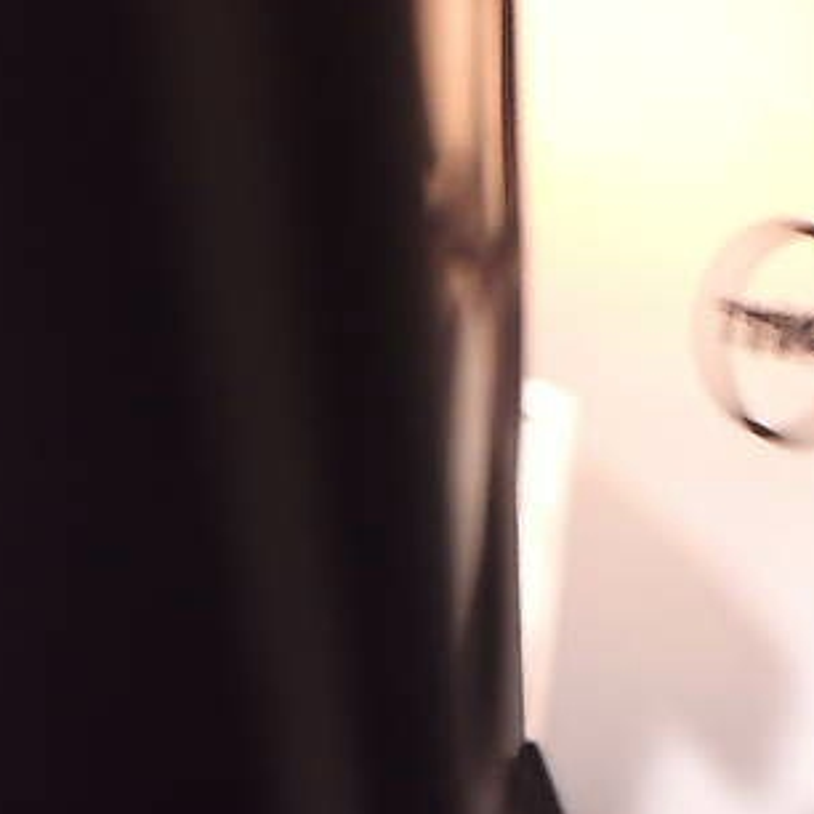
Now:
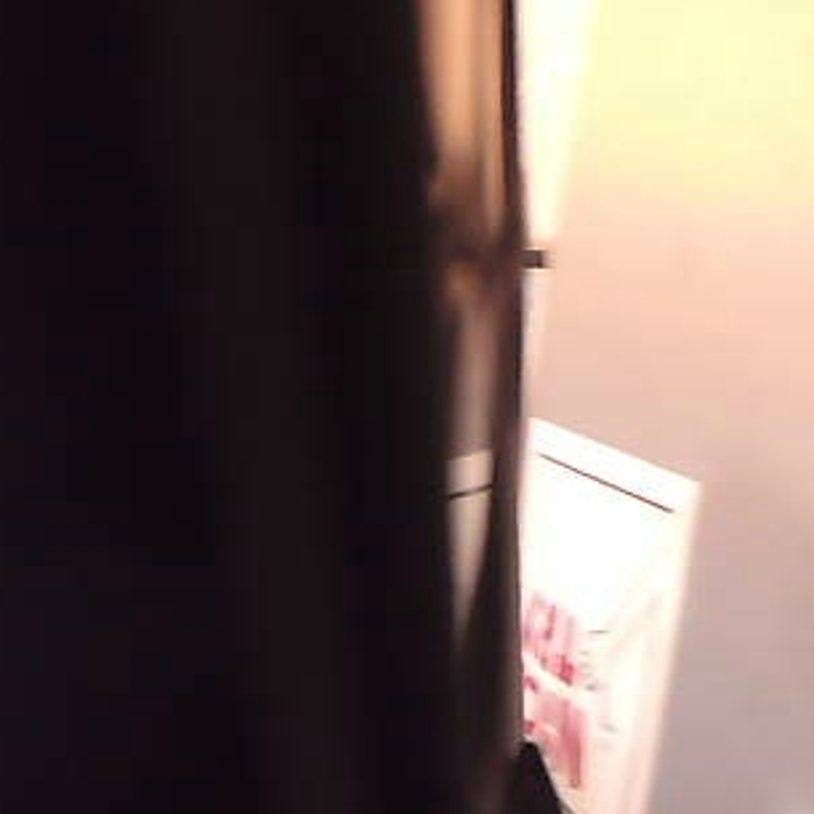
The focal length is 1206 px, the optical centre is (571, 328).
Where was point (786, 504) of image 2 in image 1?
[656, 408]
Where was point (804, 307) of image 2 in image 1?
[664, 224]
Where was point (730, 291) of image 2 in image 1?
[584, 214]
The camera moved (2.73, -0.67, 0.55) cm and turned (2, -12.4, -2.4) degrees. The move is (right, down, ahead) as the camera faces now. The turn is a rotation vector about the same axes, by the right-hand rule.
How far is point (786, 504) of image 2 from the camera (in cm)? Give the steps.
Same point in image 1: (656, 408)
Lens distortion: small
Without the rotation = (656, 408) rotated by (-2, 12.4, 2.4) degrees = (923, 464)
Parallax in x = 923 - 786 = 137 px
Pixels from centre = 923 - 571 = 352 px
Depth = (focal length * move right - pixels from centre * move ahead) / parallax = (1206 * 2.73 - 352 * 0.55) / 137 = (3292.38 - 193.6) / 137 = 3098.78 / 137 = 22.6 cm
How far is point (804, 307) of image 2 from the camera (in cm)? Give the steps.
Same point in image 1: (664, 224)
Lens distortion: small
Without the rotation = (664, 224) rotated by (-2, 12.4, 2.4) degrees = (938, 273)
Parallax in x = 938 - 804 = 134 px
Pixels from centre = 938 - 571 = 367 px
Depth = (focal length * move right - pixels from centre * move ahead) / parallax = (1206 * 2.73 - 367 * 0.55) / 134 = (3292.38 - 201.85) / 134 = 3090.53 / 134 = 23.1 cm
